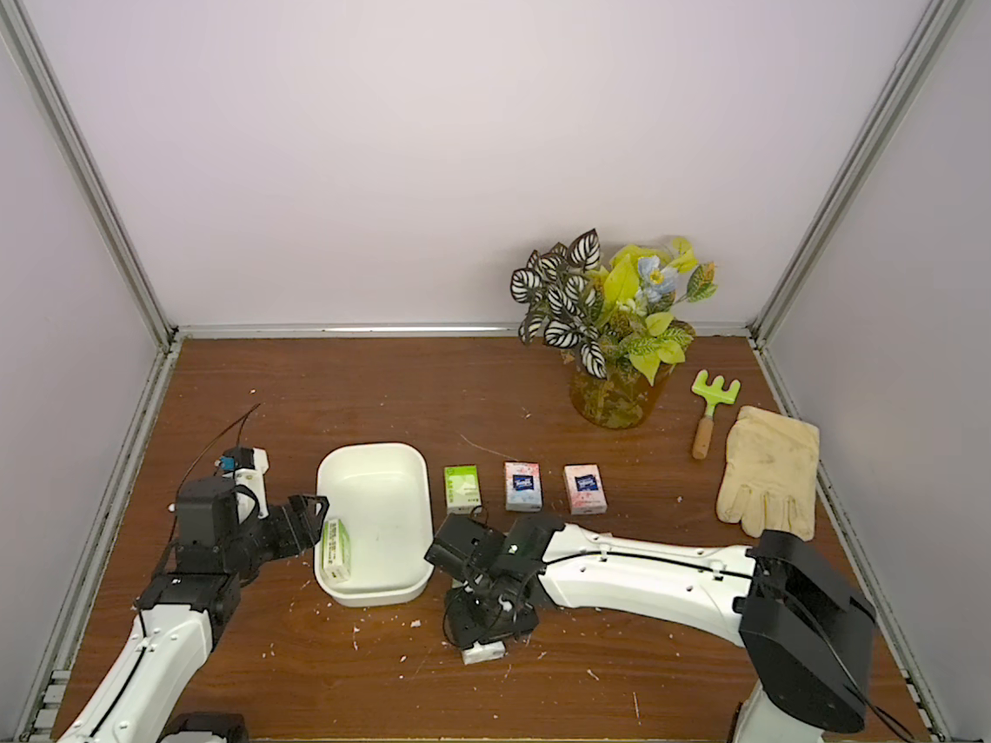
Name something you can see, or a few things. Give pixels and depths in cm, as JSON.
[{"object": "pink pocket tissue pack", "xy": [584, 482], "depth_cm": 98.4}, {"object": "green edge tissue pack", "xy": [335, 550], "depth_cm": 89.1}, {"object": "white plastic storage box", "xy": [375, 539], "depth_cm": 95.5}, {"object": "potted artificial plant", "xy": [619, 327], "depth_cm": 93.0}]
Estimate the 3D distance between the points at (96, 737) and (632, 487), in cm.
81.2
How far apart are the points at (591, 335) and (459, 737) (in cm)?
55.0
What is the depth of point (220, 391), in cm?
115.9
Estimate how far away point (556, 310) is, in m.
0.913
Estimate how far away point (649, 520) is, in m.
0.981
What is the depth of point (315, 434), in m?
1.091
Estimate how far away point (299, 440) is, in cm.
110.5
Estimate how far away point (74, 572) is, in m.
0.985
